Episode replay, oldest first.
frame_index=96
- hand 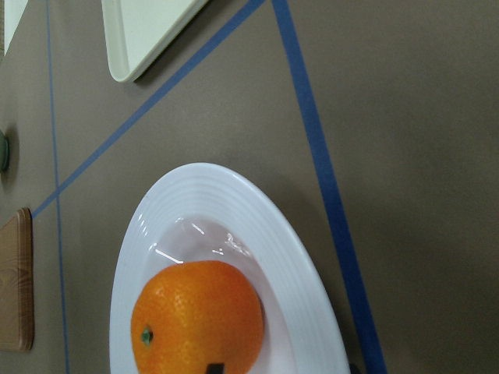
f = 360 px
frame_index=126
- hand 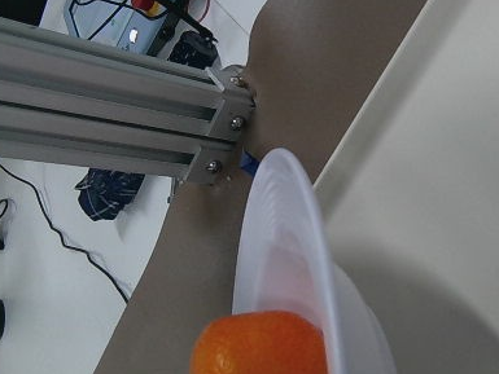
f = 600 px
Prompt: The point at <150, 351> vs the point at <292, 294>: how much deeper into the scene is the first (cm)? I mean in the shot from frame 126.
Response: That's about 18.3 centimeters.

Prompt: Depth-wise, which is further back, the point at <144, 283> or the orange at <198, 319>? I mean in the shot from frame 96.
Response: The point at <144, 283>, I'd say.

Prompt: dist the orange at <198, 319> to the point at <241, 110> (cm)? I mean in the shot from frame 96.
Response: About 13.0 centimeters apart.

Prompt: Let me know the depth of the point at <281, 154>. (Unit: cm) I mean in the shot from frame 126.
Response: The camera is 24.1 centimeters from the point at <281, 154>.

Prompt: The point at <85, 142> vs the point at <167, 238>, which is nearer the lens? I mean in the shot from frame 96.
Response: The point at <167, 238>, I think.

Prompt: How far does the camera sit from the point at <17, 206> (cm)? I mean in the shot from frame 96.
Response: The point at <17, 206> sits about 62.9 centimeters away.

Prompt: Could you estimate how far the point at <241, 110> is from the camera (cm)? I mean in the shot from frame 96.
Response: About 23.4 centimeters from the camera.

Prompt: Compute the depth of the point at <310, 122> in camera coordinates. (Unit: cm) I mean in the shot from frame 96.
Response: The point at <310, 122> sits about 19.4 centimeters away.

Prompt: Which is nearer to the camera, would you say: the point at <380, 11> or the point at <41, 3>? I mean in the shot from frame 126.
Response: The point at <380, 11>, I think.

